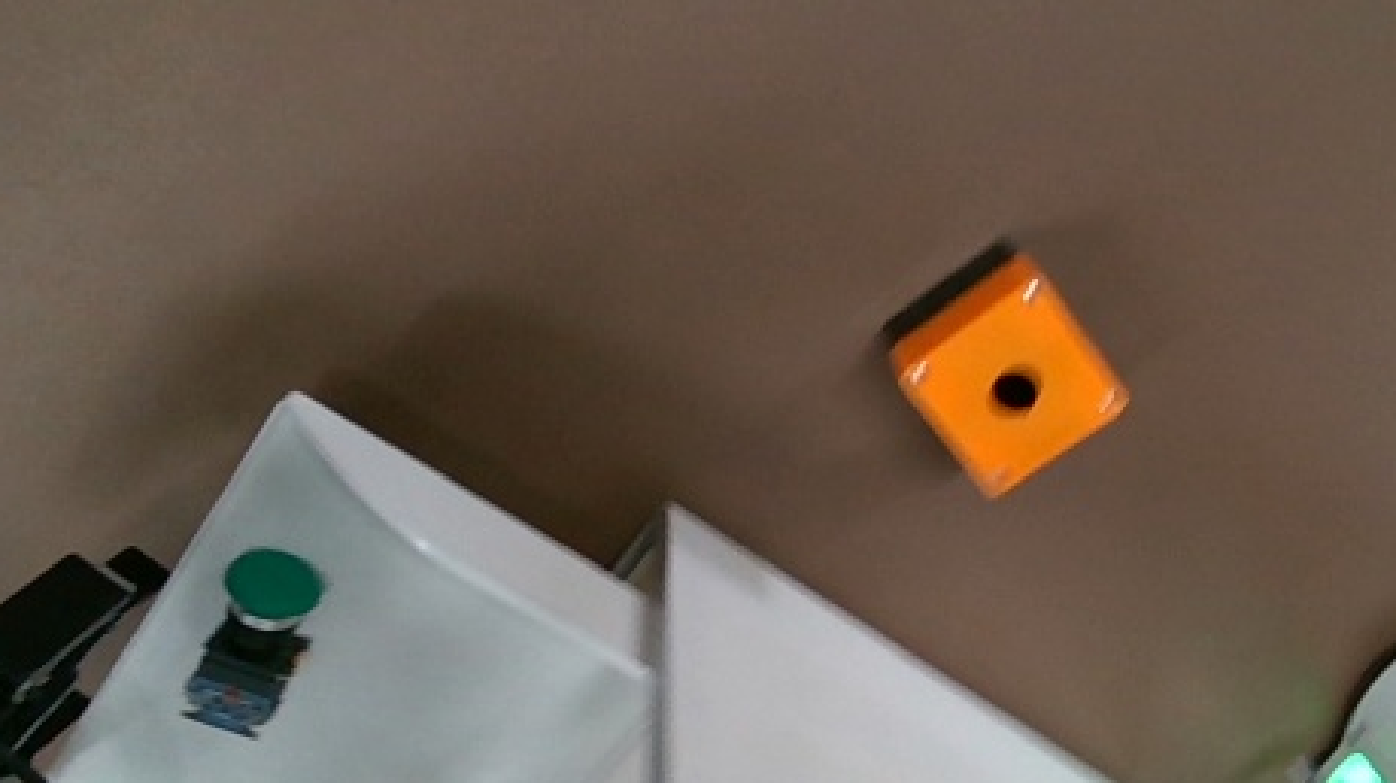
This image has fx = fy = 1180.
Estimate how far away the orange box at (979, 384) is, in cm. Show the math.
Actual size ~ 7.5 cm
Opposite edges: (929, 421), (1072, 319)
Apparent size = sqrt((1072 - 929)**2 + (421 - 319)**2) = 176 px
Distance from the camera = focal length * actual size / apparent size = 1180 * 7.5 / 176 = 50.3 cm
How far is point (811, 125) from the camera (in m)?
0.52
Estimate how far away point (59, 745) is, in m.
0.53
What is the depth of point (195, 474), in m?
0.58
